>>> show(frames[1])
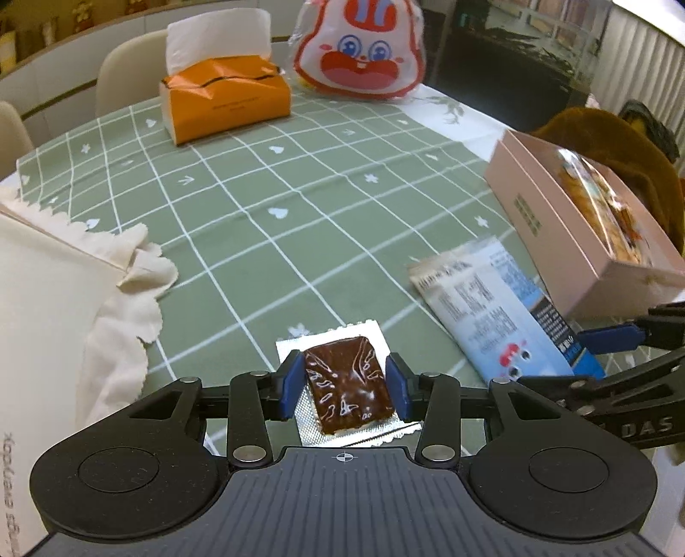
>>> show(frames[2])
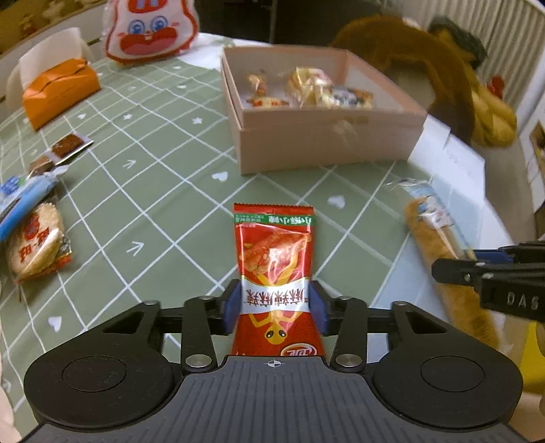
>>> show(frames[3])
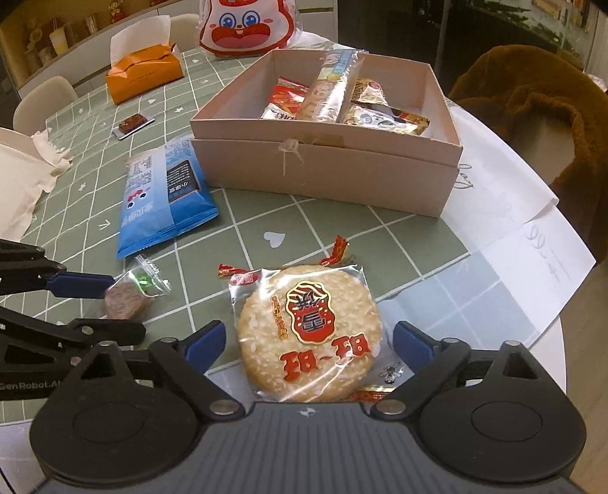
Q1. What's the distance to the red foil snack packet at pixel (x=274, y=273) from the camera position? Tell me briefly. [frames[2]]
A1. 0.157 m from the camera.

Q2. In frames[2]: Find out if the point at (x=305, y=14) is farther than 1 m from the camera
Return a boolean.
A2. True

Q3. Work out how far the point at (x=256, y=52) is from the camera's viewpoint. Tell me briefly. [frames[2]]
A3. Around 0.302 m.

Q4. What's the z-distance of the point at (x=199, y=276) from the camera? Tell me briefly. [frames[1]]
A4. It's 0.201 m away.

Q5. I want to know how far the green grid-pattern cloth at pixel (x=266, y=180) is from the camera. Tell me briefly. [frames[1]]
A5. Looks like 0.277 m.

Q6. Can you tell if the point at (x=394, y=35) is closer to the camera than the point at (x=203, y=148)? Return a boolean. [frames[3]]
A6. False

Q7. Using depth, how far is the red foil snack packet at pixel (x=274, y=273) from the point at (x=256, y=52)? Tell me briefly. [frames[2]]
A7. About 0.312 m, straight-line.

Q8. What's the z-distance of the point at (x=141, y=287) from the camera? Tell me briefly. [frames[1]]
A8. Close to 0.184 m.

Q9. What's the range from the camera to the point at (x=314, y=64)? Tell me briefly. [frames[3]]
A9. That's 0.293 m.

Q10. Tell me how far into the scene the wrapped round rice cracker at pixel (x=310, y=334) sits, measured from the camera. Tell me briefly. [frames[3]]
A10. Roughly 0.127 m.

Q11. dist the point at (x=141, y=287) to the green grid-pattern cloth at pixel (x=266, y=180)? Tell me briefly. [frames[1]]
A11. Best guess: 0.149 m.

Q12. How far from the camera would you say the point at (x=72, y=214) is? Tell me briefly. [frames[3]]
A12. Around 0.243 m.

